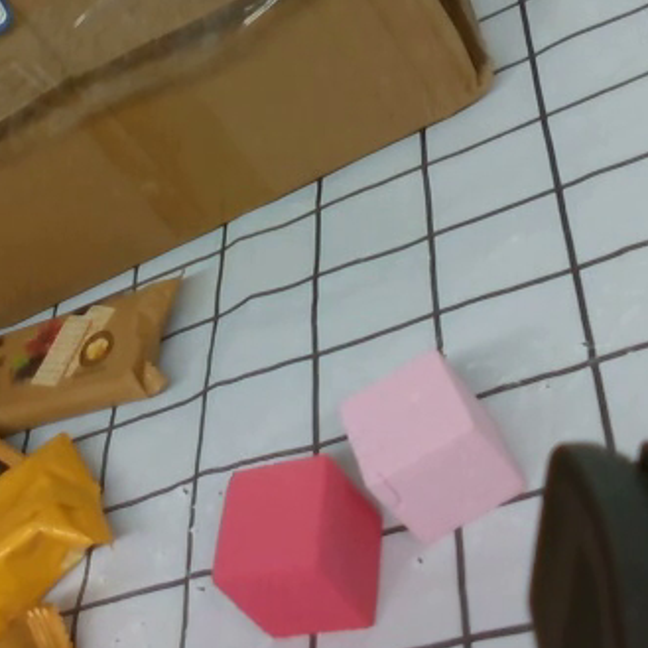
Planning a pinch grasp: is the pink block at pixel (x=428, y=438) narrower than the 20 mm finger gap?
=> No.
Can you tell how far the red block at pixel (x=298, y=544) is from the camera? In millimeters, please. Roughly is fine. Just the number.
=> 343
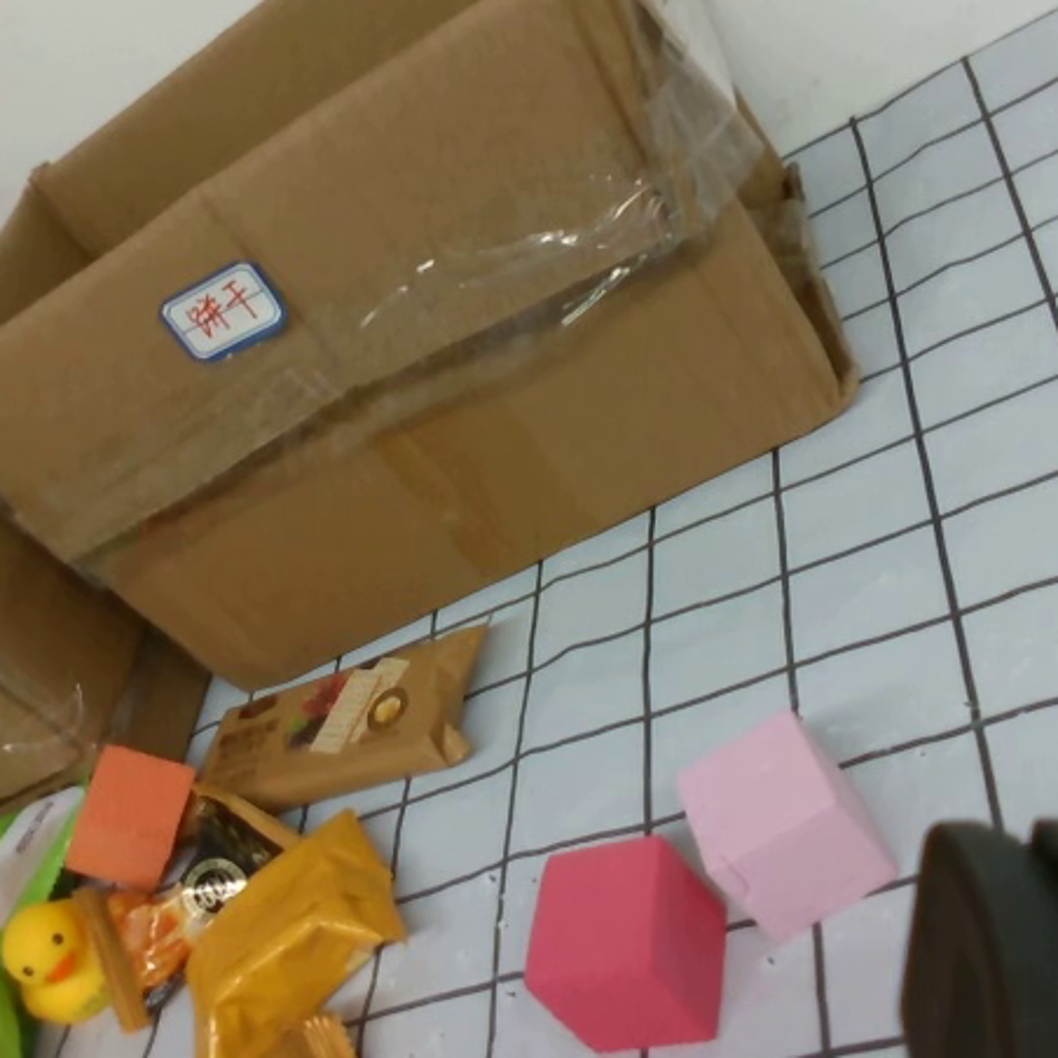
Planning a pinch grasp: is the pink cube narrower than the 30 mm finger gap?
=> No.
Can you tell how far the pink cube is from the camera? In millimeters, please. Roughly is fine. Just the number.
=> 343
